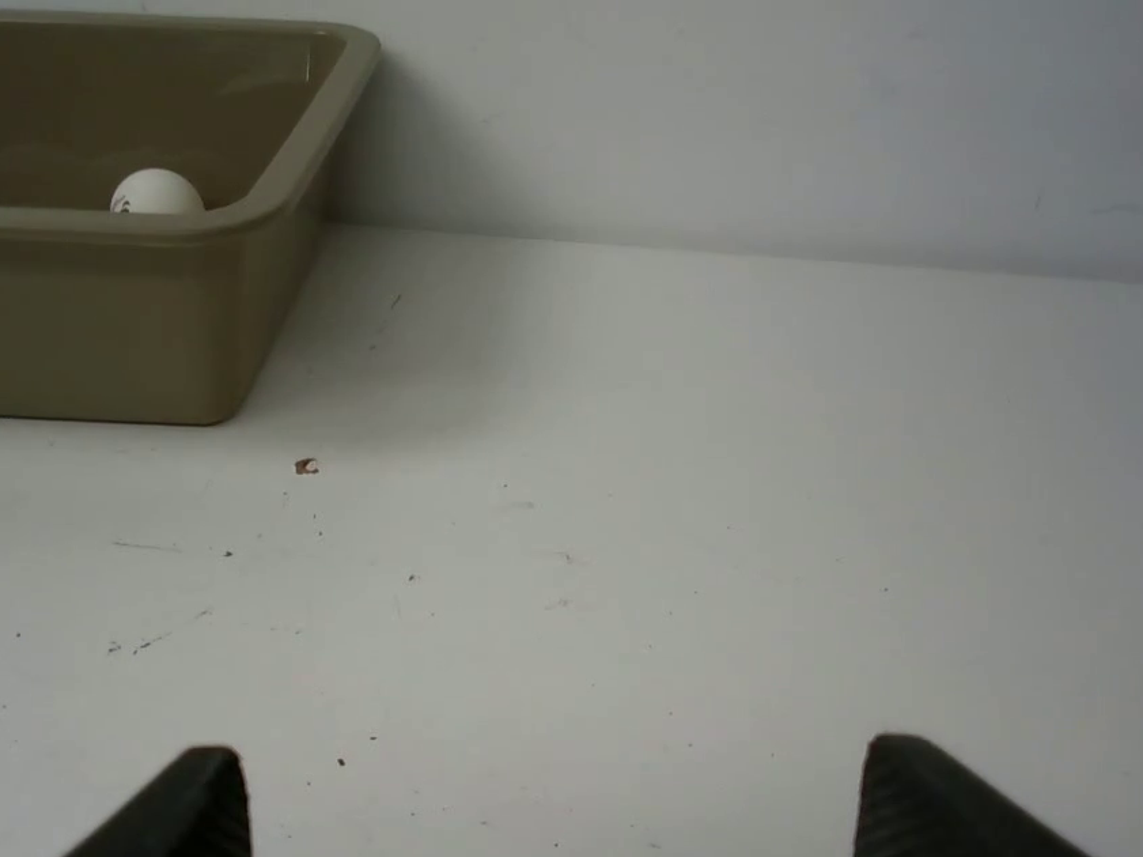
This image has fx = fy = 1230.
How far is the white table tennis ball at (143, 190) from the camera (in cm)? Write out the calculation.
Actual span ~ 3.4 cm
Endpoints: (114, 190), (196, 190)
Span in pixels = 196 - 114 = 82 px
Distance = focal length * actual span / span in pixels = 1230 * 3.4 / 82 = 51.0 cm
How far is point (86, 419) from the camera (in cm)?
45.2
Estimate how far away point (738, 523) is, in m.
0.402
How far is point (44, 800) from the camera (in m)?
0.308
